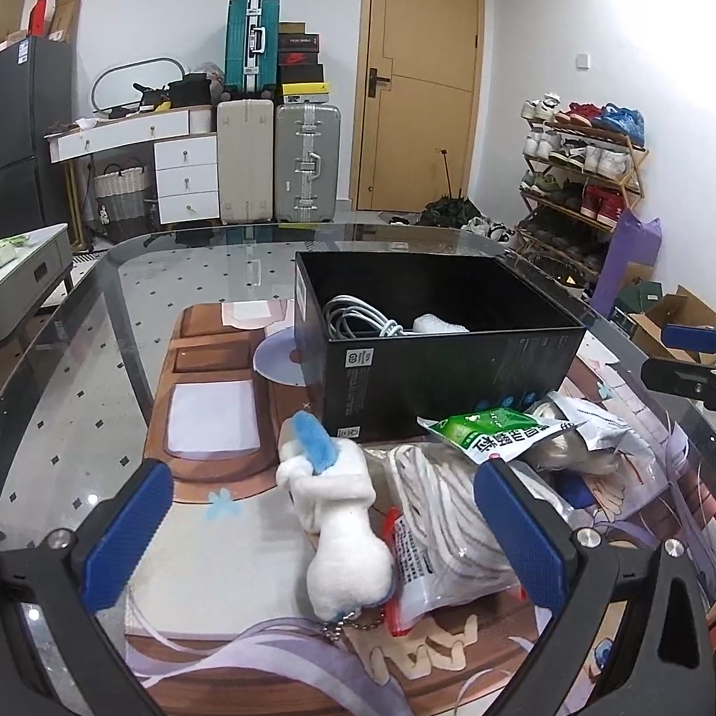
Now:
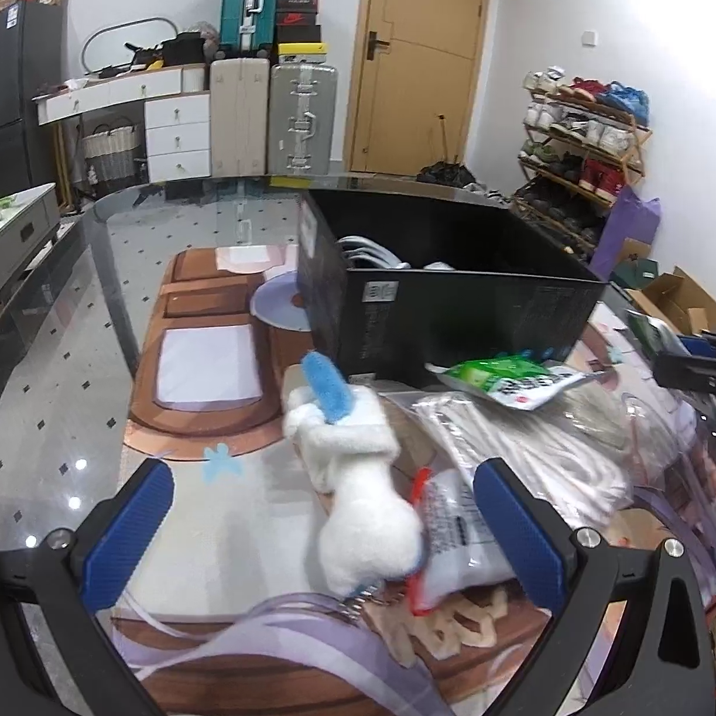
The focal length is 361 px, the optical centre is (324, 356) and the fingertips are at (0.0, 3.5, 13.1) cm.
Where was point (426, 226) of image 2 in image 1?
[414, 281]
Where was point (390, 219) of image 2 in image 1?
[378, 277]
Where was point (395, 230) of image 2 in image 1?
[384, 287]
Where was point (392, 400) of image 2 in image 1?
[375, 451]
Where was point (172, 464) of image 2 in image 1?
[180, 504]
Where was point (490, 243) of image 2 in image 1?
[477, 293]
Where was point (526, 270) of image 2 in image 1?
[509, 320]
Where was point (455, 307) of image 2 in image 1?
[435, 364]
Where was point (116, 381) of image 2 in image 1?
[129, 421]
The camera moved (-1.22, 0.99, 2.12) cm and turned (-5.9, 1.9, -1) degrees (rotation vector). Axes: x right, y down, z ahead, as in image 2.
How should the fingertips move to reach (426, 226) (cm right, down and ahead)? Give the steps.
Same point in image 1: (414, 281)
Lens distortion: too large to triangulate
Depth ≈ 25.1 cm
Right of the camera ≈ 7.7 cm
Down from the camera ≈ -9.7 cm
Offset = (right, down, depth) - fingertips = (7.7, -9.7, 25.1) - (0.0, 3.5, 13.1) = (7.7, -13.2, 12.0) cm
Is that point where the fingertips would close? no
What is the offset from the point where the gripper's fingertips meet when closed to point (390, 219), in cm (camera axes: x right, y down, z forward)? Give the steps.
Same point in image 1: (378, 277)
Lens distortion: too large to triangulate
Depth ≈ 24.3 cm
Right of the camera ≈ 4.8 cm
Down from the camera ≈ -9.8 cm
Offset = (right, down, depth) - fingertips = (4.8, -9.8, 24.3) - (0.0, 3.5, 13.1) = (4.8, -13.3, 11.2) cm
Is that point where the fingertips would close? no
